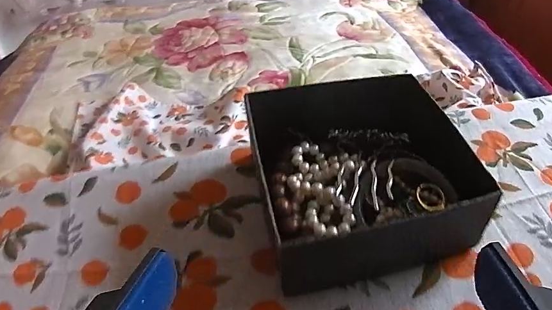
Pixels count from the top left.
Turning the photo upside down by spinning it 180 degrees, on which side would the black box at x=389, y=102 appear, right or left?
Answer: Left.
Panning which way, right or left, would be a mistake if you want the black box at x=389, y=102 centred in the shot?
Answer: Left.
